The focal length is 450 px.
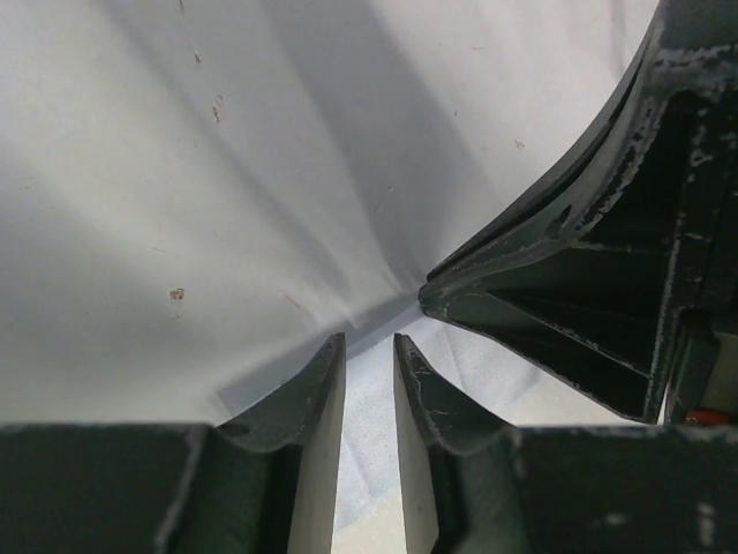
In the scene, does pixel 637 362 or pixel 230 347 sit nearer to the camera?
pixel 637 362

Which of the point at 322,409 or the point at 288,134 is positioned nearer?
the point at 322,409

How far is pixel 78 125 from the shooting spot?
12.3 cm

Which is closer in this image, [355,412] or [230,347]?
[230,347]

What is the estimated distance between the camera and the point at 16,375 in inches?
4.90

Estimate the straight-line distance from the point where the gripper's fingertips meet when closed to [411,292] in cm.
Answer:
3.3

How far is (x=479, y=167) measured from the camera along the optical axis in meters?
0.180

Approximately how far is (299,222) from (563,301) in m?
0.086

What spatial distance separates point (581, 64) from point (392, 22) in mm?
94

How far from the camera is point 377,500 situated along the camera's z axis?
0.181m

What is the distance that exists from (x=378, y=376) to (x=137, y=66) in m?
0.128

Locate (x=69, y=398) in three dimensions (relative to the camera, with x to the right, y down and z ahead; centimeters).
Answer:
(-8.8, 3.4, 13.0)

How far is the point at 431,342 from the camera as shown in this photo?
0.592ft

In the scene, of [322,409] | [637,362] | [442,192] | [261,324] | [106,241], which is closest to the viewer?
[322,409]

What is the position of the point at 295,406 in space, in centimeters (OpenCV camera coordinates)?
(-1.4, 2.4, 8.6)

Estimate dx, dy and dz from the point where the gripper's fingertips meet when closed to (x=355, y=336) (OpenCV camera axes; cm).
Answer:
(-0.3, 0.3, 1.7)

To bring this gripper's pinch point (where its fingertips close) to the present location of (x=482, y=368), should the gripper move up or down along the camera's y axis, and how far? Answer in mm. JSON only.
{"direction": "down", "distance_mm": 20}

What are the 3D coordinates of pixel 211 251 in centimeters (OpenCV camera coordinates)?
(-5.0, -1.0, 14.2)

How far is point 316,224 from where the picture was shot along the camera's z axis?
0.155m

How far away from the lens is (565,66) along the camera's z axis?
192 mm

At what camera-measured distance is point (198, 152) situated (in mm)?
137

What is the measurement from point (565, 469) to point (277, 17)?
0.152 meters

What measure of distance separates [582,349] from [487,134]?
93 mm

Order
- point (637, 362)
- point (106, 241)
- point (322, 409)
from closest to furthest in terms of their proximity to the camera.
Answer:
point (322, 409) < point (637, 362) < point (106, 241)

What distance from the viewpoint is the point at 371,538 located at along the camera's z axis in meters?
0.182

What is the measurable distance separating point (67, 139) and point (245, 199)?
0.163ft

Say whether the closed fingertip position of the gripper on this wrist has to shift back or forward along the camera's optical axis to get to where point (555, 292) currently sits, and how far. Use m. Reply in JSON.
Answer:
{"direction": "back", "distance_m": 0.029}
